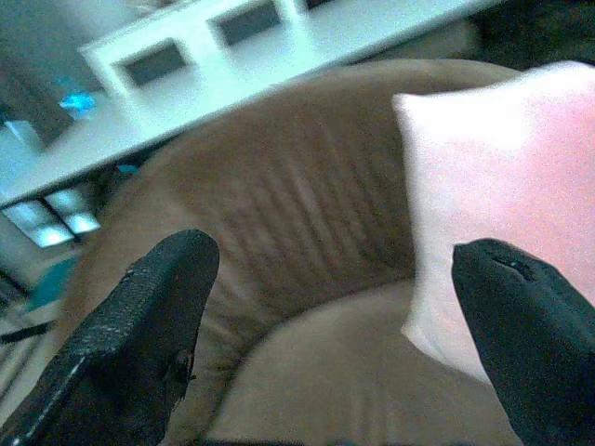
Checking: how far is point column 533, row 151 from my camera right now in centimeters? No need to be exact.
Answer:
39 cm.
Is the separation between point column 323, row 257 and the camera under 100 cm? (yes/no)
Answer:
Yes.
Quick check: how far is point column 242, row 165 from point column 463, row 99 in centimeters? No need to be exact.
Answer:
35 cm.
